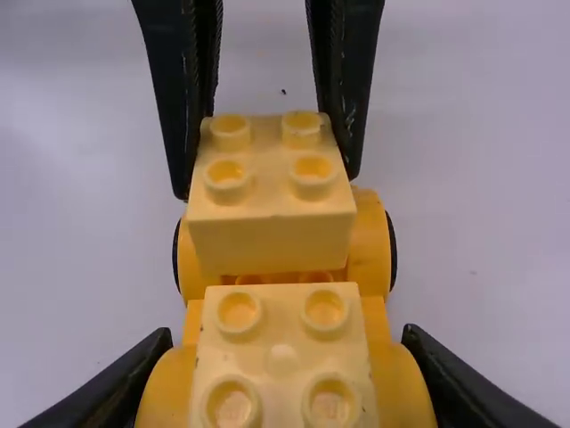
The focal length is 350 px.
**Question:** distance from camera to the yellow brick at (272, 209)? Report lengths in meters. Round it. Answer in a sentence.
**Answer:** Looking through the camera, the yellow brick at (272, 209) is about 0.07 meters away.

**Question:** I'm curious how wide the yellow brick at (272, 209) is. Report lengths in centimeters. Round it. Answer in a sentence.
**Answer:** A grasp on the yellow brick at (272, 209) requires a jaw opening of about 3 centimeters.

